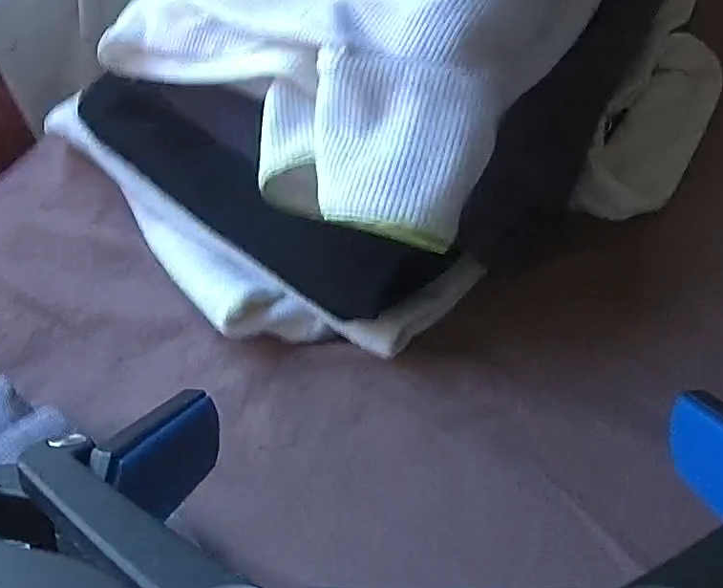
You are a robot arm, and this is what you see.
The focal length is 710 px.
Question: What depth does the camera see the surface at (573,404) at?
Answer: 34 cm

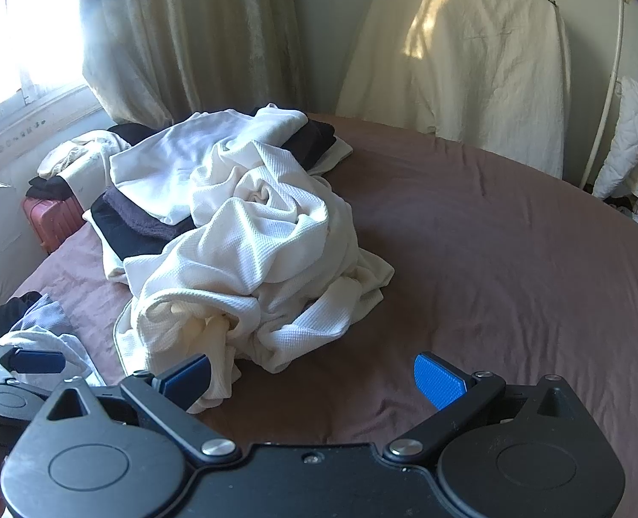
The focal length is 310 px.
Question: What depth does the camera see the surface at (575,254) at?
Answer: 42 cm

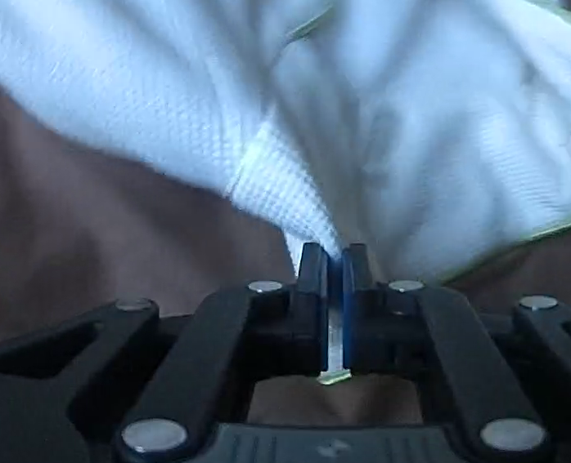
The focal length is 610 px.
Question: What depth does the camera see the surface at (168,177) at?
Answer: 20 cm

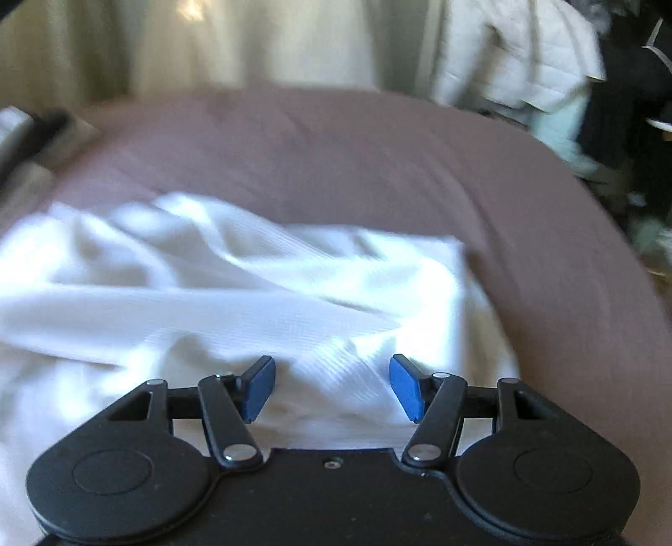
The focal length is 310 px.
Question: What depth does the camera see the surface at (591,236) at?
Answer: 30 cm

